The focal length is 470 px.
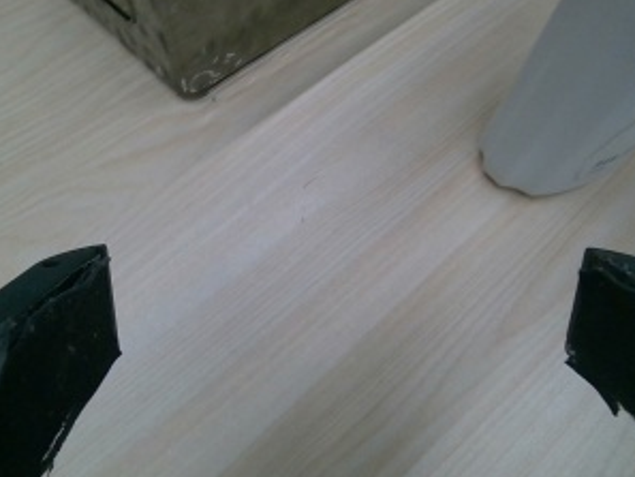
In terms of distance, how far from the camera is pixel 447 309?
20.7 centimetres

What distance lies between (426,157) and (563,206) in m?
0.071

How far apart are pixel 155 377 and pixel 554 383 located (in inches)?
6.47

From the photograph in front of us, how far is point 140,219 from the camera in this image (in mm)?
221

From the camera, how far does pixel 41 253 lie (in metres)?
0.211

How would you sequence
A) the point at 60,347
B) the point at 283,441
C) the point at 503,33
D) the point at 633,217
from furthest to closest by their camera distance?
1. the point at 503,33
2. the point at 633,217
3. the point at 283,441
4. the point at 60,347

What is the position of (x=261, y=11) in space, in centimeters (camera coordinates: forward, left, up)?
(24.9, 3.0, 12.3)

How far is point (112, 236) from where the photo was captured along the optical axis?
0.216 m

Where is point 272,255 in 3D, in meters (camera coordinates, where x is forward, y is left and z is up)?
(0.216, 0.021, -0.008)

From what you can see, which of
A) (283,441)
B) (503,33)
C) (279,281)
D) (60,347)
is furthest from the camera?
(503,33)

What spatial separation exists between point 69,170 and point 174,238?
0.071 metres

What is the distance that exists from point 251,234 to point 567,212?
0.512 feet

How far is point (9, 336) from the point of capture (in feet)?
0.198

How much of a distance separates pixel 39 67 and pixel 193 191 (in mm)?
133

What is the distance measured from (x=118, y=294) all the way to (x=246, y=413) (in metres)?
0.078

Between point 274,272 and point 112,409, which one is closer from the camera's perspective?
point 112,409

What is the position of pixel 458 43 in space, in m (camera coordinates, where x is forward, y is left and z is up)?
(0.287, -0.086, 0.119)

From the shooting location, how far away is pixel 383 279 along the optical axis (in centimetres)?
21.3

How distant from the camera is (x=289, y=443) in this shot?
0.586 ft

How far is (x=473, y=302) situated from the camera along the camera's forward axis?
209mm

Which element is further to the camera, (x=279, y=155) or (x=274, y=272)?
(x=279, y=155)

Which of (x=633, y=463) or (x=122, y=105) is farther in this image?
(x=122, y=105)

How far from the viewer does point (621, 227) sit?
23.0 centimetres
